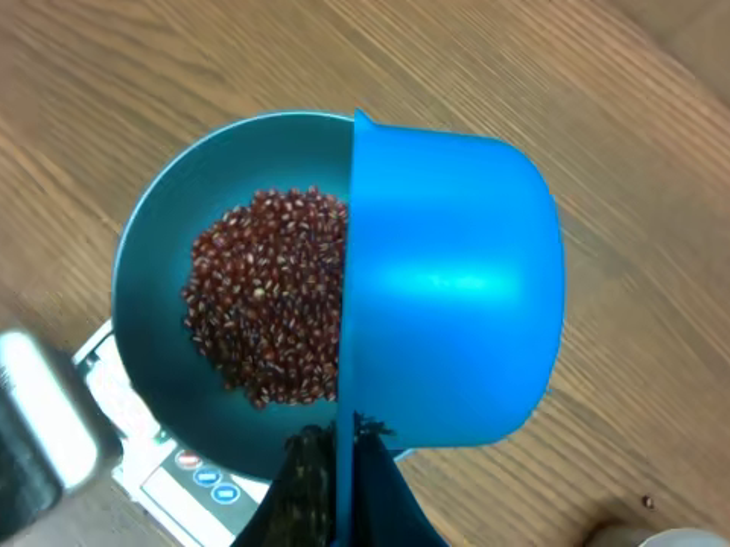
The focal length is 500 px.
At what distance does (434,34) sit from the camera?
1.183 feet

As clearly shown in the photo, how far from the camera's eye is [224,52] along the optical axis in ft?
1.105

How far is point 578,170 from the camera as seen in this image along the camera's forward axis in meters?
0.361

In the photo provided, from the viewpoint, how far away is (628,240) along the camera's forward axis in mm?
359

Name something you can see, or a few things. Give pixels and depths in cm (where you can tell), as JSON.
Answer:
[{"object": "blue bowl", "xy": [157, 259], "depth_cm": 24.1}, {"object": "blue scoop", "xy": [453, 289]}]

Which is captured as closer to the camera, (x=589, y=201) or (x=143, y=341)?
(x=143, y=341)

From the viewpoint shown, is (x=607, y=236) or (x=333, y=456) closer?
(x=333, y=456)

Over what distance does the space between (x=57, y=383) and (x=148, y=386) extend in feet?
0.365

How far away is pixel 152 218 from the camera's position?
226 mm

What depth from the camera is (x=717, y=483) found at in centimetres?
34.4

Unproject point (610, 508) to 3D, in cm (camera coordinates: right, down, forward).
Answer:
(16.3, 15.6, 33.1)

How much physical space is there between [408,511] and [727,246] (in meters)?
0.407

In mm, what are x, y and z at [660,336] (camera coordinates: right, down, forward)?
(208, 45, 353)

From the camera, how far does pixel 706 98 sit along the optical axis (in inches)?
15.16

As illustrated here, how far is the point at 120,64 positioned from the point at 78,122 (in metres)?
0.049

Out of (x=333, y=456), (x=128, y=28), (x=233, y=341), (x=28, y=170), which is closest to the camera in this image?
(x=333, y=456)

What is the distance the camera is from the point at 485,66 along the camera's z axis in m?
0.363

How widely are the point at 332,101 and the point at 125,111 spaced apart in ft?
0.456
